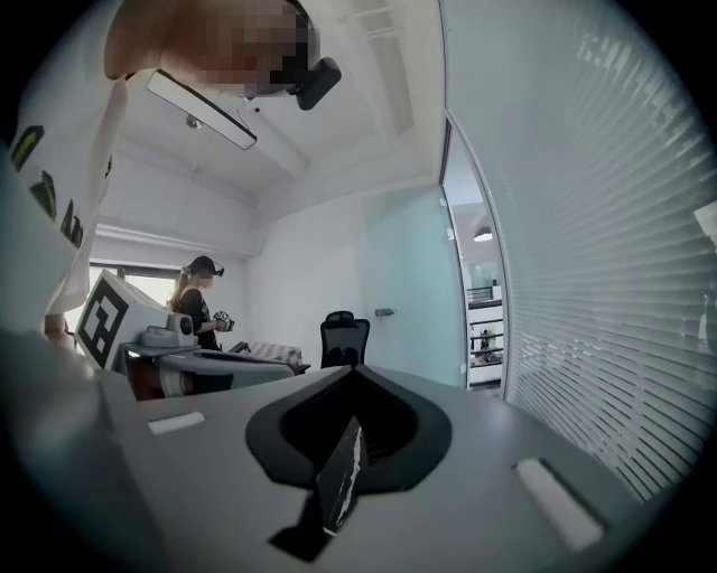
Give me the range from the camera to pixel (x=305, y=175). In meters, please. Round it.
2.33 meters.
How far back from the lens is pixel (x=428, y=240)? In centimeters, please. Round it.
168 centimeters.
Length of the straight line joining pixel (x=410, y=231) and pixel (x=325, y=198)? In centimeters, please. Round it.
125 centimeters.
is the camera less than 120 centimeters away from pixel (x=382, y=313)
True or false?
False.
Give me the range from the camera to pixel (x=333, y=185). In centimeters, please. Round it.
214 centimeters.
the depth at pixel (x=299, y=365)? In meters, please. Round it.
1.44 meters.
